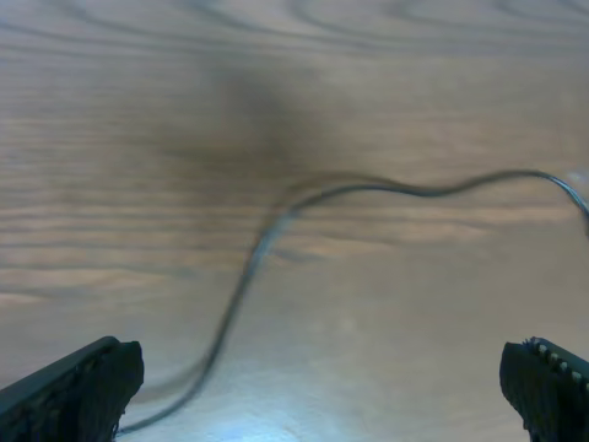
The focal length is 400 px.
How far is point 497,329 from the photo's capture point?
33.4cm

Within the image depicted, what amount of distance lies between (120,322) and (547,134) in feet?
1.43

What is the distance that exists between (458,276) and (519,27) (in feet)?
1.00

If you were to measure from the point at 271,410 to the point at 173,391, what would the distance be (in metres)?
0.07

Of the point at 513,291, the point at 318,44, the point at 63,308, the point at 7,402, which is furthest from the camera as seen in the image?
the point at 318,44

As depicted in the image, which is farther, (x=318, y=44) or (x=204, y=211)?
(x=318, y=44)

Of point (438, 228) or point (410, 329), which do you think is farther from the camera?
point (438, 228)

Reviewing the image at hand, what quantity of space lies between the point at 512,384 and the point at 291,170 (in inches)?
10.70

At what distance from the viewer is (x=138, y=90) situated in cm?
33.9

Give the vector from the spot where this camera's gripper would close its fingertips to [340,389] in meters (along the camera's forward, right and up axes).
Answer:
(0.208, 0.029, -0.096)

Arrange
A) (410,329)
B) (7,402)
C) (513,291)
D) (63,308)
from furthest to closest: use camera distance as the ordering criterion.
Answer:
1. (513,291)
2. (410,329)
3. (63,308)
4. (7,402)

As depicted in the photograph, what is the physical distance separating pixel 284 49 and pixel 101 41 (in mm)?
155

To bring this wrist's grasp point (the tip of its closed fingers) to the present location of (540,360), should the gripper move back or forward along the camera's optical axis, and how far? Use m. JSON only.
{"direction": "back", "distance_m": 0.018}

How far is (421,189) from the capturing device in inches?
14.05

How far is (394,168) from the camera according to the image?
1.174 ft

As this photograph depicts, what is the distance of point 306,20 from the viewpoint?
38.4 centimetres

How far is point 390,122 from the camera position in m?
0.37

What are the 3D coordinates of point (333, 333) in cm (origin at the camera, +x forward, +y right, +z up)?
(31.3, 3.1, -8.8)

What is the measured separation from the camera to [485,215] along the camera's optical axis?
360mm

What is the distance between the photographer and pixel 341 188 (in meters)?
0.34

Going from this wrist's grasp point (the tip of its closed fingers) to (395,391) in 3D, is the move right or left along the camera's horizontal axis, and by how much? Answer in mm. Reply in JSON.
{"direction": "right", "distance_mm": 74}

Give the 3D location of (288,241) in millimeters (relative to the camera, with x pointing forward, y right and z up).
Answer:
(326, -4, -17)

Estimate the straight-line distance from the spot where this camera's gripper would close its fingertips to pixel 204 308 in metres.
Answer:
0.22

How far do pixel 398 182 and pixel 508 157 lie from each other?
0.412 ft

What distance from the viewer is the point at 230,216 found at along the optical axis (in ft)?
1.06

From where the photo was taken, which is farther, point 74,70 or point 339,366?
point 74,70

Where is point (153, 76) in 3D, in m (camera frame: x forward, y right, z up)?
(0.345, -0.118, 0.122)
